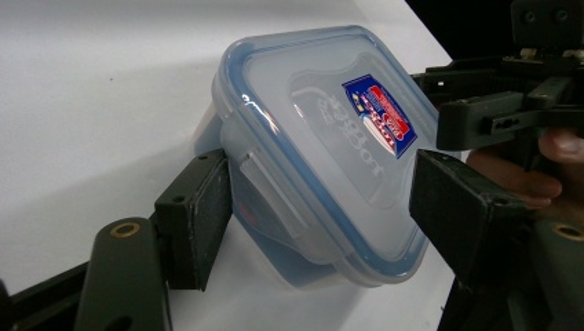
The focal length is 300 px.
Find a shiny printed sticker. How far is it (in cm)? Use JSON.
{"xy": [379, 115], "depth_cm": 13.0}
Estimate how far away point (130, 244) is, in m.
0.061
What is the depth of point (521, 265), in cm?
6.3
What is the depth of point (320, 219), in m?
0.093
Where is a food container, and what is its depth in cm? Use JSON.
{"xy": [324, 151], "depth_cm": 10.2}
